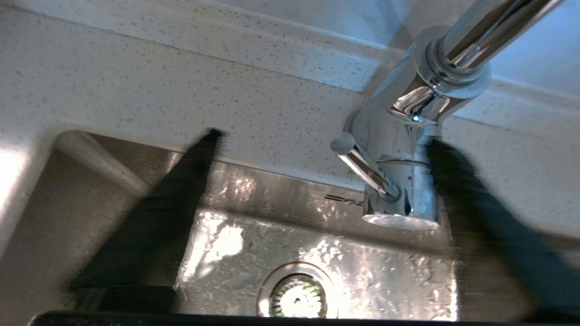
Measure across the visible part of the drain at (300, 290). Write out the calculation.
Real size ≈ 10.1 cm
Edge pixels: (260, 290), (333, 290)
Size in the image = 333 − 260 = 73 px
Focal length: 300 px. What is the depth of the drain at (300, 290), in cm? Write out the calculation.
Distance from the camera = focal length × real size / size in the image = 300 × 10.1 / 73 = 41.5 cm
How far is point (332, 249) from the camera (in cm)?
42.6
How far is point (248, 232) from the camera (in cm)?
41.9
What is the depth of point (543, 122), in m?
0.26
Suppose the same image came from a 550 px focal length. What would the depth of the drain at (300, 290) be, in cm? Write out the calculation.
Distance from the camera = focal length × real size / size in the image = 550 × 10.1 / 73 = 76.1 cm
